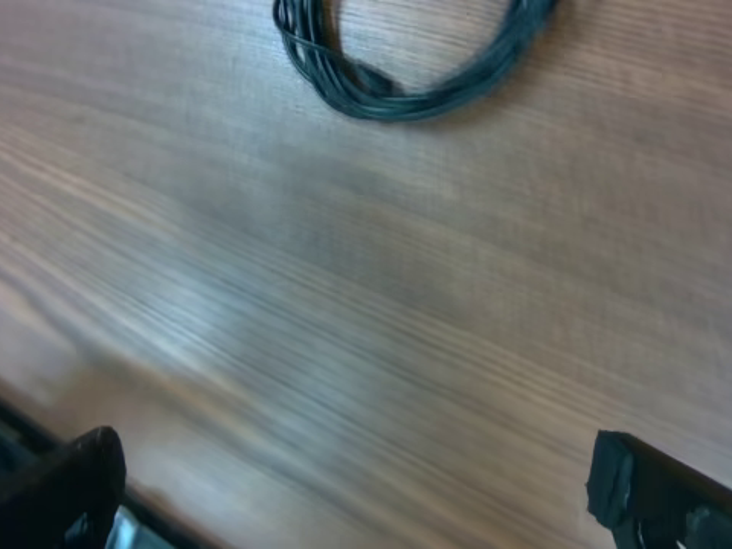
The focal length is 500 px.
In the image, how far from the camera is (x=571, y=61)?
0.22 meters

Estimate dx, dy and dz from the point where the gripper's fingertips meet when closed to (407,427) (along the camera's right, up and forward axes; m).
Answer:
(0.024, -0.051, 0.181)

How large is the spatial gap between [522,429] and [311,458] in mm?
130

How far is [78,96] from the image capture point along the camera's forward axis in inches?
13.36

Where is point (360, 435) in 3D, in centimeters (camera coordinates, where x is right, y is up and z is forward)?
(-0.3, -9.4, 28.9)

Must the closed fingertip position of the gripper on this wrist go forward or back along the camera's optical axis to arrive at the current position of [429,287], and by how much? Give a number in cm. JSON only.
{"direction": "forward", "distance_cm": 16.5}

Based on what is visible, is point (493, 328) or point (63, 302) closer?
point (493, 328)

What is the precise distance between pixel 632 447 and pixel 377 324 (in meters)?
0.19

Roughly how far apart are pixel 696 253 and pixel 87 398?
41.1 cm

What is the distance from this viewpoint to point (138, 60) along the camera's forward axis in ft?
1.03

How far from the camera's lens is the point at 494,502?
0.859 ft

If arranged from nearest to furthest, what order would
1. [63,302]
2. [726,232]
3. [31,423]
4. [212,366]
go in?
1. [726,232]
2. [212,366]
3. [63,302]
4. [31,423]

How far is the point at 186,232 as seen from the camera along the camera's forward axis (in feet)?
1.05

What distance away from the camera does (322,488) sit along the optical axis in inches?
12.01

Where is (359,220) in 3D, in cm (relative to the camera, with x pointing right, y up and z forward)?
(-0.4, 3.0, 27.0)

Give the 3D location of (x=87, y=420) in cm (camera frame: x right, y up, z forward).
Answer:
(-21.9, -11.5, 38.6)

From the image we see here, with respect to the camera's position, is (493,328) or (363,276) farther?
(363,276)

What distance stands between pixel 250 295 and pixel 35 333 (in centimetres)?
21.9

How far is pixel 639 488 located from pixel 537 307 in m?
0.16

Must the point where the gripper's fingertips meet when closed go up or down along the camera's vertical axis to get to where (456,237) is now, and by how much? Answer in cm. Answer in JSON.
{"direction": "up", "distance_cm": 5.3}

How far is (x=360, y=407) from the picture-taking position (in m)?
0.29

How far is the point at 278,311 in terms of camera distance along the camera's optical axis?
0.982 feet

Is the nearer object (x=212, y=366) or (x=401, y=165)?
(x=401, y=165)

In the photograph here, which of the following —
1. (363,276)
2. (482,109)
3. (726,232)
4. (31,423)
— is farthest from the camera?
(31,423)

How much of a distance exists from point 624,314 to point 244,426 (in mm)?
234

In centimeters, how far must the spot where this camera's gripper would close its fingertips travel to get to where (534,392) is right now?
17.4

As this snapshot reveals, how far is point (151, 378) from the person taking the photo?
35.1cm
